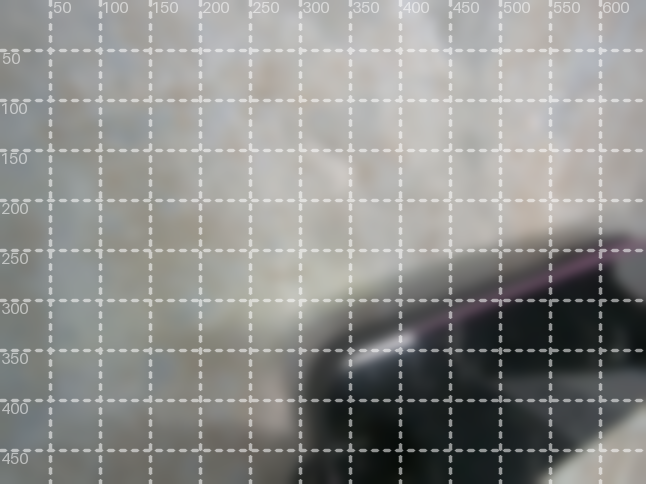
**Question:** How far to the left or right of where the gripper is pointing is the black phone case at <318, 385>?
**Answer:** left 1.2 centimeters

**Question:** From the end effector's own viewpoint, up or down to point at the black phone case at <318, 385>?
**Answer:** up

